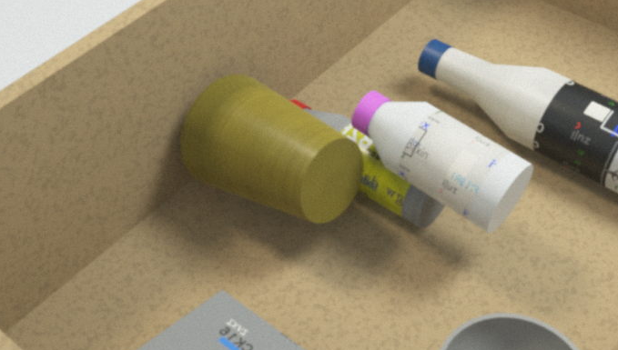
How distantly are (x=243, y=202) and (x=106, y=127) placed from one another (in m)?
0.13

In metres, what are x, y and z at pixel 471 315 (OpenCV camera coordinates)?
(0.108, 0.094, 0.581)

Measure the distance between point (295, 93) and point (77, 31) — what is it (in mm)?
226

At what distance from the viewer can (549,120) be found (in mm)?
636

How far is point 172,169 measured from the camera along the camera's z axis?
25.33 inches

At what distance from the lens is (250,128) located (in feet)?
1.92

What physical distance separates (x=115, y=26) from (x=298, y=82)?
8.80 inches

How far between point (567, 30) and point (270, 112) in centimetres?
33.3

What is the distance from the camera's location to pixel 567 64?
749 millimetres

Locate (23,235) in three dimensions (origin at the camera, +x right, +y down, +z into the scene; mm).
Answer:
(-181, 39, 551)

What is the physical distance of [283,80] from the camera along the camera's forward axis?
0.71m

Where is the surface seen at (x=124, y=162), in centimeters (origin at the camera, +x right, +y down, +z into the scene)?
(-12.7, -0.9, 59.5)

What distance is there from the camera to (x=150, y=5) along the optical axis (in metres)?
0.55

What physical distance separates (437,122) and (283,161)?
104 mm

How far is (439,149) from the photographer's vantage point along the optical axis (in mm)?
558

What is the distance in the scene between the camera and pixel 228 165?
59.3 cm

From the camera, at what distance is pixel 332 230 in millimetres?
633
